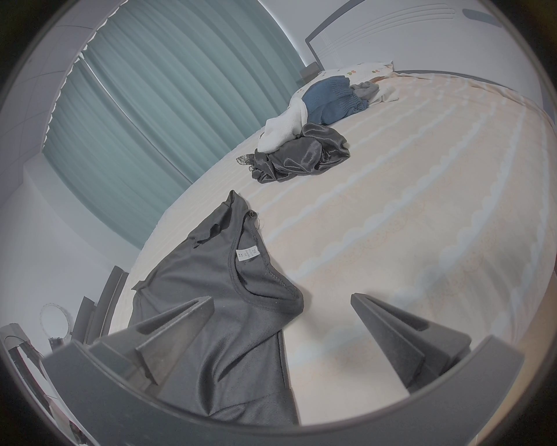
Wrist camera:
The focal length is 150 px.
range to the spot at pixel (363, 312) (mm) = 73
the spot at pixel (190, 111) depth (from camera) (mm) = 1115
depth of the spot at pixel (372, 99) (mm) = 310
